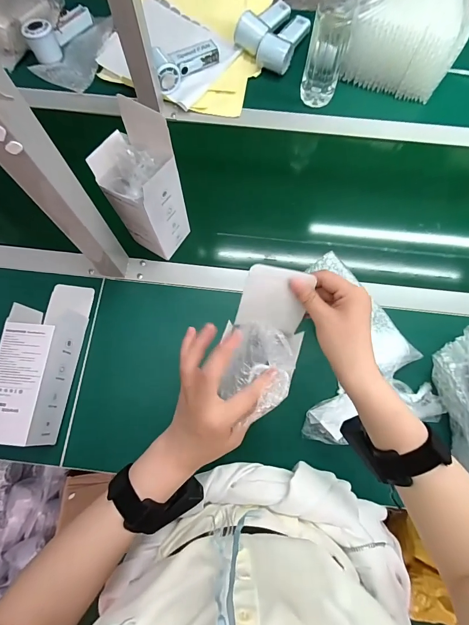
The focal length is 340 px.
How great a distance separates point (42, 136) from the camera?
321 millimetres

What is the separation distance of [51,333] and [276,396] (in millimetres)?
345

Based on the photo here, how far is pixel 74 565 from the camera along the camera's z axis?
313 mm

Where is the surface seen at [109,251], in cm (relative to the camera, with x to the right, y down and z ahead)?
(-18.3, -9.0, 50.2)

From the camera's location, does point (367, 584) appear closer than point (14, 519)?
Yes

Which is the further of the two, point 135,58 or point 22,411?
point 135,58

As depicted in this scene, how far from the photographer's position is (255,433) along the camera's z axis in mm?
504

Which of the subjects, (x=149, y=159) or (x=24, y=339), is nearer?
(x=149, y=159)

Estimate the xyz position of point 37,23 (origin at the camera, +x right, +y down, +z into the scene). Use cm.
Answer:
(-38.1, -55.9, 65.9)

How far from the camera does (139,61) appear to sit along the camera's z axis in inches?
22.21

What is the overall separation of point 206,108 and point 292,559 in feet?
2.383

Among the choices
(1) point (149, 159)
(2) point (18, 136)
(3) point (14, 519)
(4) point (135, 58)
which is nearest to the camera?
(2) point (18, 136)

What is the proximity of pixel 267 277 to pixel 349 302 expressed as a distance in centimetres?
7.9

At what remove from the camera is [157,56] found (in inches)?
25.03

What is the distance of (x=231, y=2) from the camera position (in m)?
0.732

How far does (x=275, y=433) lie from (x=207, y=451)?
21.5cm

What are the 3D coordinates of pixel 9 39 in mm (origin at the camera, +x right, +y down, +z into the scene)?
(-435, -527, 659)

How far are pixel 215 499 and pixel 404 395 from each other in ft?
1.028

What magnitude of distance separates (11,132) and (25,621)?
1.300 feet

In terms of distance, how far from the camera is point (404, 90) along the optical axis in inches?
26.63

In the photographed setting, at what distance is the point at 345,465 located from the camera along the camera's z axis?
18.64 inches

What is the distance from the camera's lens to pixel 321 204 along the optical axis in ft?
4.119

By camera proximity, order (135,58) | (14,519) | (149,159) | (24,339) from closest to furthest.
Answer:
(149,159)
(24,339)
(135,58)
(14,519)
